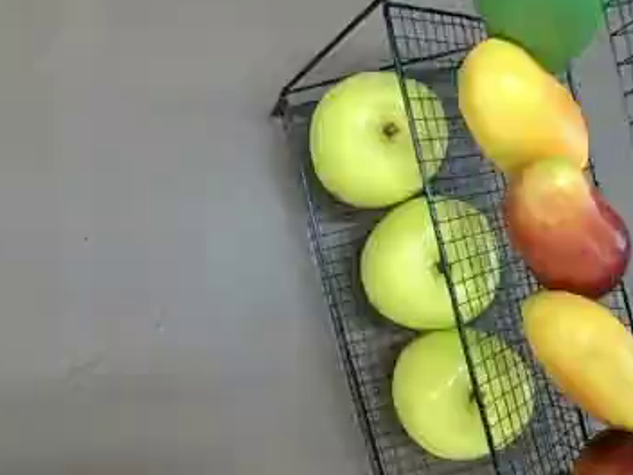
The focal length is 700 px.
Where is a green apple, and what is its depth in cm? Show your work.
Position in the image: (365, 162)
Opposite edges: (310, 139), (446, 139)
Size in pixels = 446 - 310 = 136 px
True size ≈ 10.9 cm
Distance = focal length · true size / size in pixels = 700 · 10.9 / 136 = 56.1 cm
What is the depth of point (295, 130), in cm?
64.1
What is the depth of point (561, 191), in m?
0.429
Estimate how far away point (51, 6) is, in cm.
63.1
